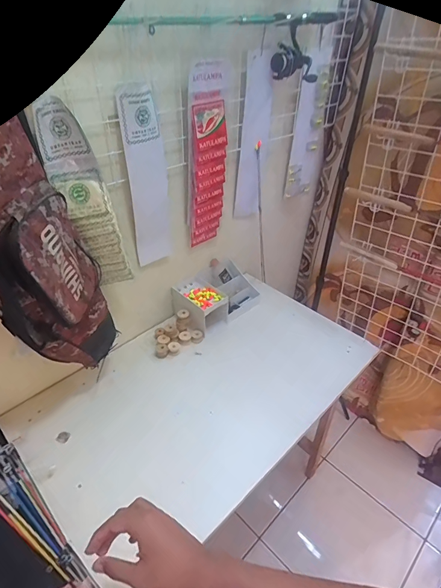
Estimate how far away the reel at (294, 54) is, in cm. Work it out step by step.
Edge pixels: (292, 22), (313, 83)
True size ≈ 15.8 cm
Apparent size = √((313 − 292)² + (83 − 22)²) = 65 px
Focal length ≈ 360 px
Depth = focal length × true size / apparent size = 360 × 15.8 / 65 = 87.5 cm
